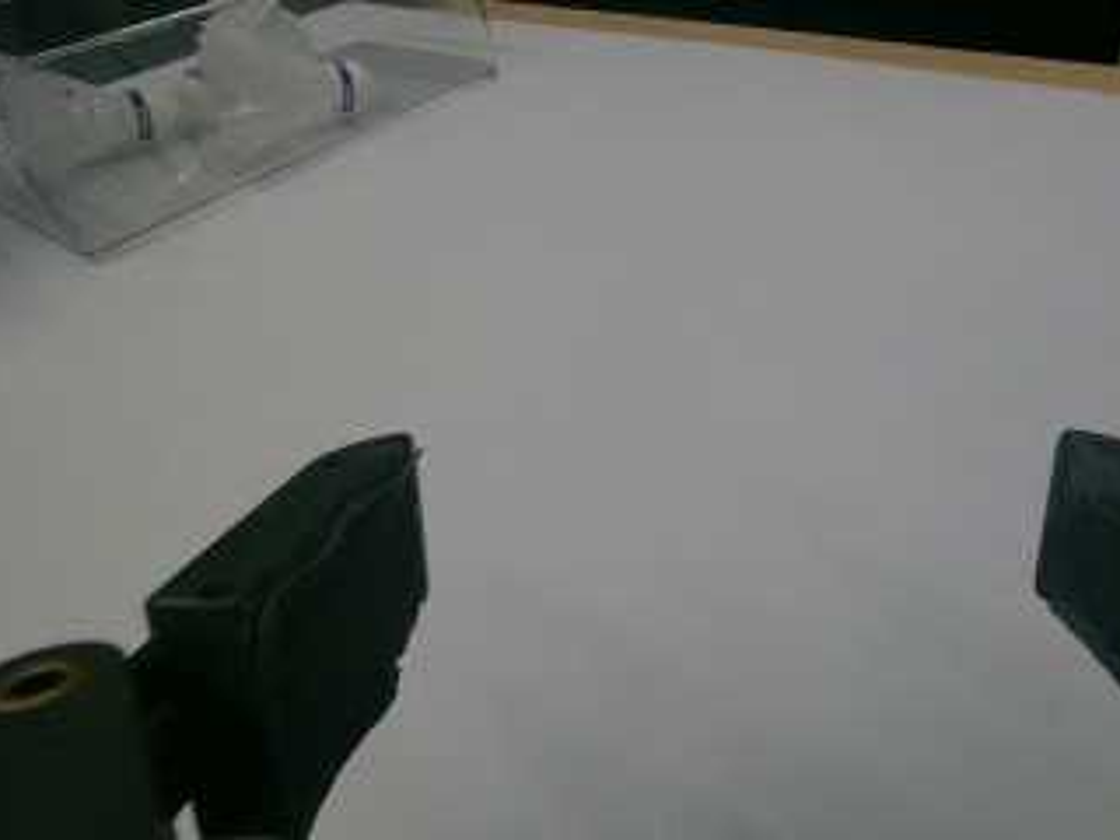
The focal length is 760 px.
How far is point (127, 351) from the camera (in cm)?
27.2
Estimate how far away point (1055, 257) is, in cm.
26.9
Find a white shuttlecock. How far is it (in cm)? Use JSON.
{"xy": [71, 120], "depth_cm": 30.0}
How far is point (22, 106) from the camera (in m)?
0.287
